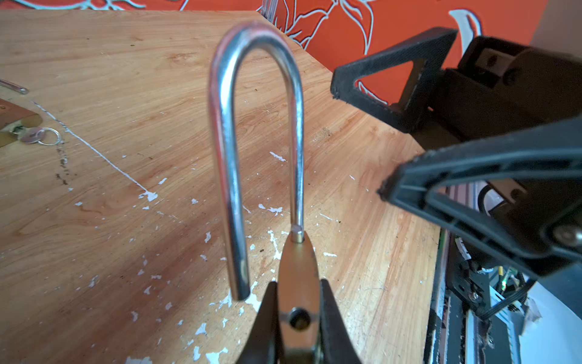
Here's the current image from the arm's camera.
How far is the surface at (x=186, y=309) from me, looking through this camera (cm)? Roughly 18 centimetres.
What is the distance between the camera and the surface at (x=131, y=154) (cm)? Roughly 24 centimetres.
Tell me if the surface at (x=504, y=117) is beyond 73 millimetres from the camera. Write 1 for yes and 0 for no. 1
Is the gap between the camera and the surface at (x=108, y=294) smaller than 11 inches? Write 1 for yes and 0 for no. 1
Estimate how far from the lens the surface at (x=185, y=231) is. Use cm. Roughly 22 centimetres.
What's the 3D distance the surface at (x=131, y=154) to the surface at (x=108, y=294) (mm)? Roughly 143 millimetres.
